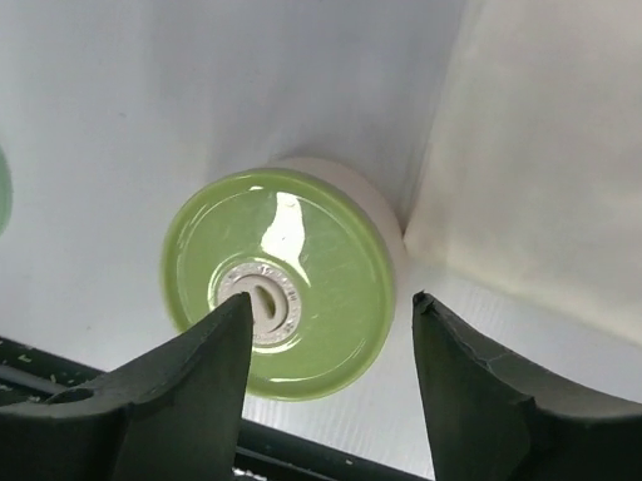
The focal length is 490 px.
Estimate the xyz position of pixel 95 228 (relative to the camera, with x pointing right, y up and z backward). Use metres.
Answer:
(-0.151, 0.008, -0.334)

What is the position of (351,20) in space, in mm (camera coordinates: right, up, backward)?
(16, 115, -255)

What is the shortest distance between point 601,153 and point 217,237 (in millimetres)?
186

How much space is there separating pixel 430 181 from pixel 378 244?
60 mm

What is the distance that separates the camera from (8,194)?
343mm

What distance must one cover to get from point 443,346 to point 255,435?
0.284 m

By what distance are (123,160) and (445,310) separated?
0.257m

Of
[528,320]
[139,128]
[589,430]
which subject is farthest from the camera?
[139,128]

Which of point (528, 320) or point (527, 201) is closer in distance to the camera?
point (527, 201)

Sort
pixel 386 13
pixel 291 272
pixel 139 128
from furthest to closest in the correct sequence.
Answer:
1. pixel 139 128
2. pixel 386 13
3. pixel 291 272

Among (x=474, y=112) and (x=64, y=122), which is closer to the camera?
(x=474, y=112)

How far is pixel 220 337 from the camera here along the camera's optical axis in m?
0.107

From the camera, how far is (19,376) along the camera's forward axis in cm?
40.9

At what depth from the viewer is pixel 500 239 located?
25.0cm

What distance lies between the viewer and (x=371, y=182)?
0.275m

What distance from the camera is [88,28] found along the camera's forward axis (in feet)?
0.968

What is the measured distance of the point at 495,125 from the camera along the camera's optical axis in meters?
0.236

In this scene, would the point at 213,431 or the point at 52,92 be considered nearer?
the point at 213,431

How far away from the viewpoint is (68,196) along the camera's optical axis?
1.091ft

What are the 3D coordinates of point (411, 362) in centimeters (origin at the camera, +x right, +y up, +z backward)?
(5.6, -7.5, -29.9)

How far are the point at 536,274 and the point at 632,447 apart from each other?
0.728 feet

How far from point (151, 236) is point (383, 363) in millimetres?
171

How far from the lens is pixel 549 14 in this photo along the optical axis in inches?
8.48
